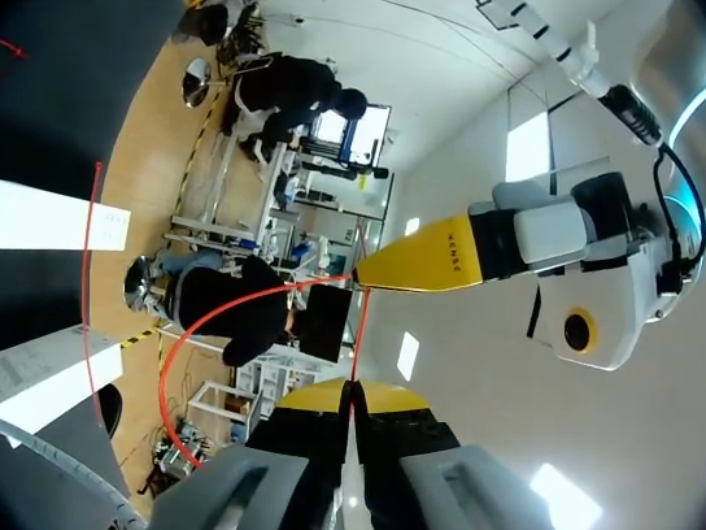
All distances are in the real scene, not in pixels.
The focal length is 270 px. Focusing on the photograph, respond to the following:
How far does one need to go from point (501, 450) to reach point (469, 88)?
343.6 centimetres

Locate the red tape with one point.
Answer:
[243,299]

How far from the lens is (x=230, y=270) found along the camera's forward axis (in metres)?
2.767

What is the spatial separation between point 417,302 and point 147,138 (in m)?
3.646

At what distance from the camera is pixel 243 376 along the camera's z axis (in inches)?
163.73

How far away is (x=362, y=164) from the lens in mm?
2197

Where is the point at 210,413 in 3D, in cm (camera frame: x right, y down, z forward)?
(-202.0, 212.1, 309.4)

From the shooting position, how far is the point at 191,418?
2384mm

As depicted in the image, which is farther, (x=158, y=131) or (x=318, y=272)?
(x=318, y=272)

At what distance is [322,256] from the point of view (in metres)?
3.070

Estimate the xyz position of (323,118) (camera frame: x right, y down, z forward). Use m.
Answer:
(-0.255, -1.273, 2.139)

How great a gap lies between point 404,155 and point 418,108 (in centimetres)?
177.2

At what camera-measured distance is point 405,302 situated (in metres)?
4.303

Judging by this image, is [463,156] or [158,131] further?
[463,156]

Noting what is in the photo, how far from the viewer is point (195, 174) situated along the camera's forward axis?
186.4 cm

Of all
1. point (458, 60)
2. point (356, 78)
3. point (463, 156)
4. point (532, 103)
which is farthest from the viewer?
point (463, 156)

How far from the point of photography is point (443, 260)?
0.099 meters

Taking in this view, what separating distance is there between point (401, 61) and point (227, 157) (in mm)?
1989
